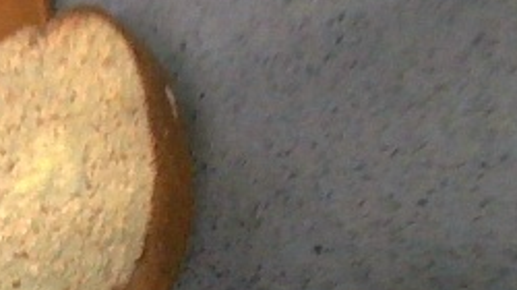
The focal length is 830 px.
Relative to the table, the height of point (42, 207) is 3.4 centimeters.
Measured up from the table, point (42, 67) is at 3.5 centimeters.
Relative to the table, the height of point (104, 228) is 3.6 centimeters.
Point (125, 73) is 3.8 centimeters above the table.
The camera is 20.9 centimeters above the table.
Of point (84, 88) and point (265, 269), point (84, 88) is higher.
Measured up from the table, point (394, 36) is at 0.0 centimeters.
